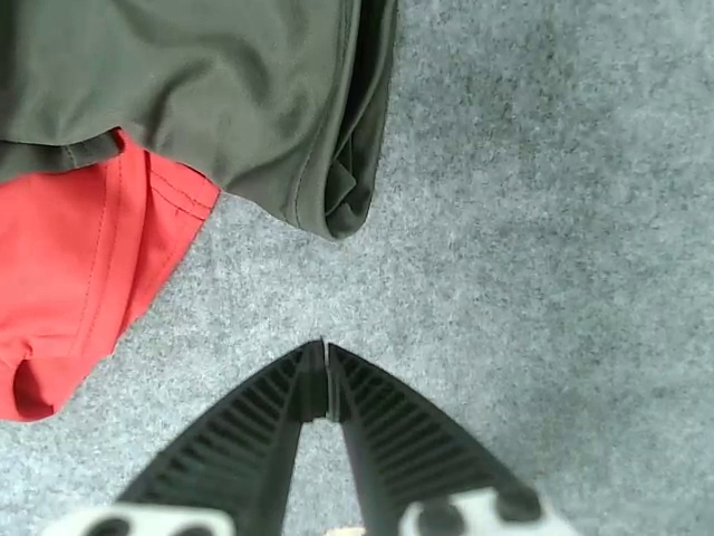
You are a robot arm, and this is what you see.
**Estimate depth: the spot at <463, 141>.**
21.8 cm

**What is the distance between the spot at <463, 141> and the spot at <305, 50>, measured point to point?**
7.6 cm

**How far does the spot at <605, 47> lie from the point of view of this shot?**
20.9 cm

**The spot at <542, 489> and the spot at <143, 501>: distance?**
23.5 cm

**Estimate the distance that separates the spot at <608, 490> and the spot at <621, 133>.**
17.7 cm

